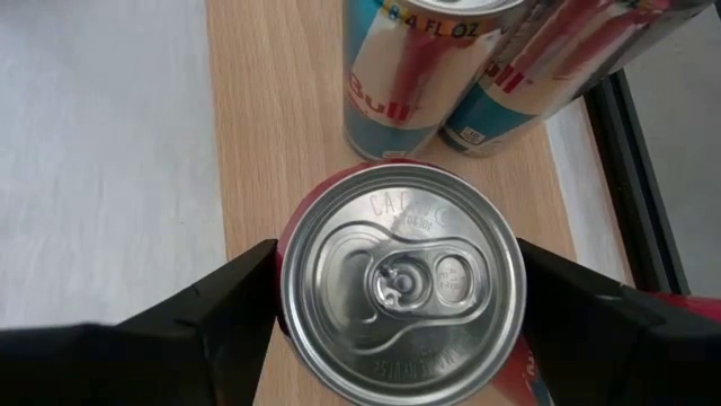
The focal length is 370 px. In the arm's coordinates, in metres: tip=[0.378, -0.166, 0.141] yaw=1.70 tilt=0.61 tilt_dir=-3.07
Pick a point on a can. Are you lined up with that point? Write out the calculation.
Can: pixel (401, 276)
Spot straight below the gripper: (394, 265)
Gap right in the image ≈ -0.001 m
Gap up in the image ≈ -0.004 m
Image right, in the arm's axes = (cos(yaw), sin(yaw)) = (cos(1.70), sin(1.70)) = (-0.129, 0.992)
Image up, in the arm's axes = (-sin(yaw), cos(yaw)) = (-0.992, -0.129)
Move = gap right * image right + gap up * image up = -0.001 * (-0.129, 0.992) + (-0.004) * (-0.992, -0.129) = (0.004, 0.000) m
Goal = tip + move = (0.378, -0.166) + (0.004, 0.000) = (0.382, -0.166) m
Length of the move = sqrt(0.004^2 + 0.000^2) = 0.004 m
Lined up (within 0.02 m)? 0.004 < 0.02, so yes
